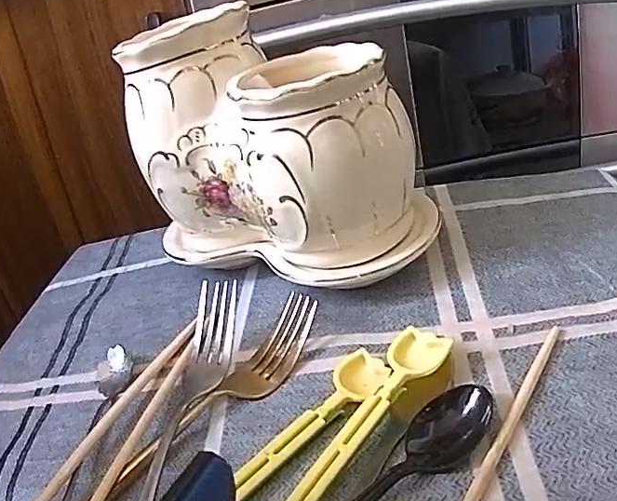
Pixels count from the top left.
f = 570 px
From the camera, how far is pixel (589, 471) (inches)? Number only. 6.9
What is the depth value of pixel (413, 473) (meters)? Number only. 0.197
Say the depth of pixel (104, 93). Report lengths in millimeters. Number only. 553
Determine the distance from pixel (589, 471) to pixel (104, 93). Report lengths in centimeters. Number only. 54.7
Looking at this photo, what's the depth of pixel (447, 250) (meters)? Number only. 0.318
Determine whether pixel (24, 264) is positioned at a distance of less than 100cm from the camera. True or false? True.
